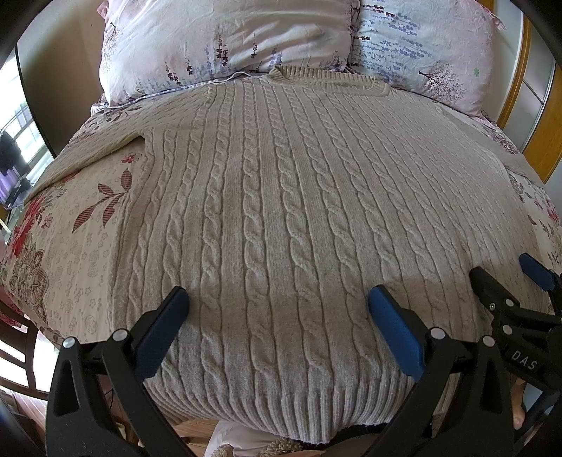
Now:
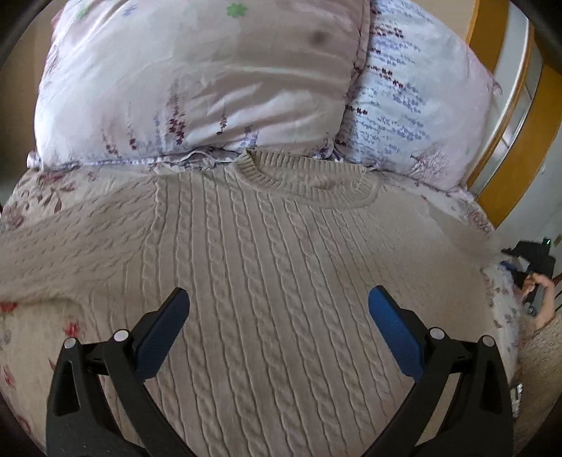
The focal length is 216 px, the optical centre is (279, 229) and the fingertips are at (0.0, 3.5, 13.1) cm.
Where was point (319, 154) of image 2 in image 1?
[334, 68]
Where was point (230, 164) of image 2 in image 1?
[264, 76]
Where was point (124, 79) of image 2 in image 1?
[179, 29]
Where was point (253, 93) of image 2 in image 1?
[273, 28]
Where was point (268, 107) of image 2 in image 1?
[286, 35]
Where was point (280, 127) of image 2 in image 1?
[297, 47]
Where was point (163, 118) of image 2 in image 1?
[211, 49]
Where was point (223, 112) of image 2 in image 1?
[254, 41]
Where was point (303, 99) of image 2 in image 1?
[311, 29]
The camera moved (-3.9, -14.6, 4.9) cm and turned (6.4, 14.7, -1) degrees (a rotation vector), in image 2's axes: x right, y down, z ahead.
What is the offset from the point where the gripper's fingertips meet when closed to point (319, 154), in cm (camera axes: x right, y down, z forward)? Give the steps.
Match in image 1: (334, 68)
Lens distortion: too large to triangulate
Estimated depth: about 30.7 cm
Right of the camera: about 6.1 cm
Down from the camera: about -11.4 cm
Offset = (right, down, depth) - fingertips = (6.1, -11.4, 30.7) - (0.0, 3.5, 13.1) = (6.1, -14.9, 17.6) cm
If I closed now, would that point be between the fingertips? no
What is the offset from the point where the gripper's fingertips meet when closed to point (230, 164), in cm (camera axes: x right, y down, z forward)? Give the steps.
Match in image 1: (264, 76)
Lens distortion: too large to triangulate
Estimated depth: about 26.2 cm
Right of the camera: about -6.2 cm
Down from the camera: about -8.3 cm
Offset = (right, down, depth) - fingertips = (-6.2, -8.3, 26.2) - (0.0, 3.5, 13.1) = (-6.2, -11.8, 13.1) cm
If I closed now, would that point be between the fingertips? no
